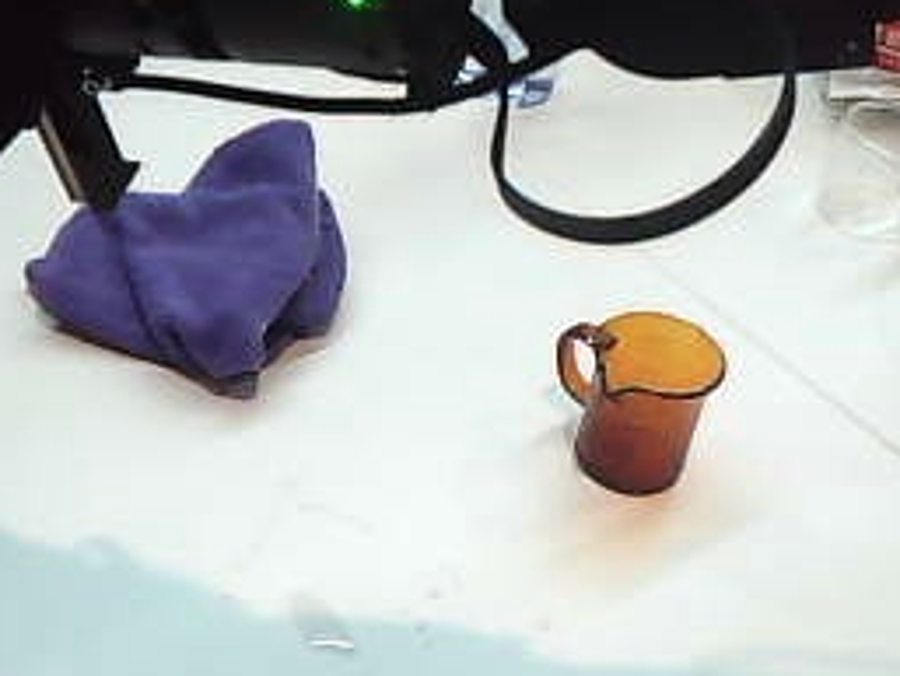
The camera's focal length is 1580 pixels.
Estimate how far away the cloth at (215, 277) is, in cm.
73.9
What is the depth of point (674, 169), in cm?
91.2
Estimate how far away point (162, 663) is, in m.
0.61
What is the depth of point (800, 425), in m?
0.76
